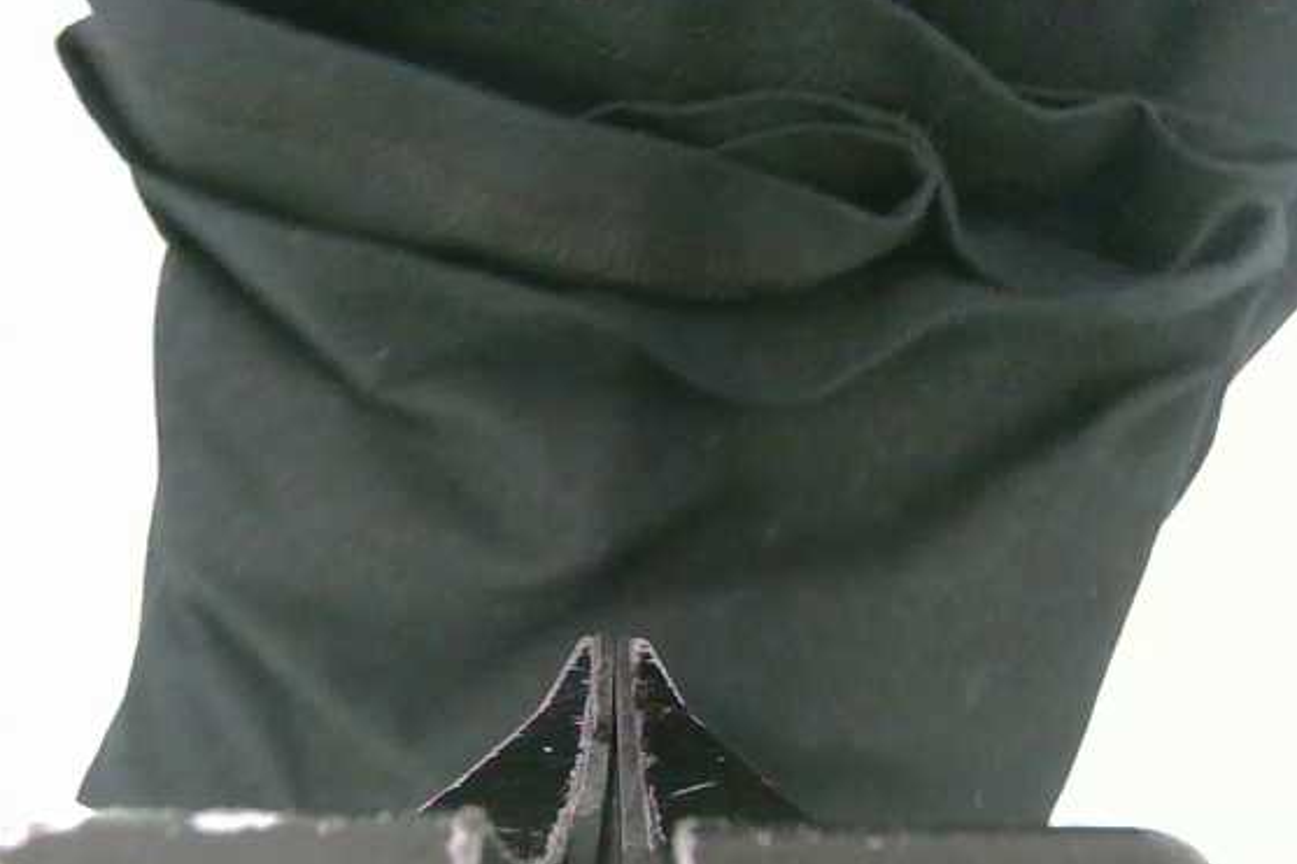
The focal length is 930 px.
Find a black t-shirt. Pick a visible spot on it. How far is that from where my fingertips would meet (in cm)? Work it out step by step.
Where the fingertips would meet: pixel (606, 644), depth ≈ 14.9 cm
Black t-shirt: pixel (785, 336), depth ≈ 15.8 cm
Forward = object depth - fingertip depth = 15.8 - 14.9 = 0.9 cm
Right of the fingertips ≈ 3.0 cm
Down from the fingertips ≈ -5.1 cm
Total distance = √(forward² + right² + down²) = √(0.9² + 3.0² + (-5.1)²) = 6.0 cm
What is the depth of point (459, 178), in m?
0.145
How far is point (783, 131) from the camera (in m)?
0.145
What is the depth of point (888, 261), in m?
0.155
